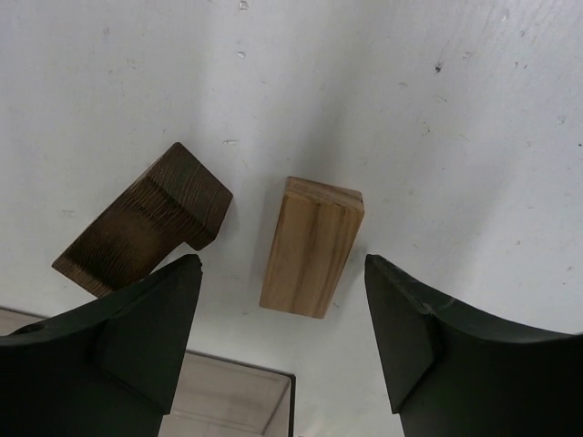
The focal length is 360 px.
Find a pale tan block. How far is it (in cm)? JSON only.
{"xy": [311, 246], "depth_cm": 13.5}
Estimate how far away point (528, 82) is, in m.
0.111
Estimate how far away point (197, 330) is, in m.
0.189
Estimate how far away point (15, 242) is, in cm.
16.2
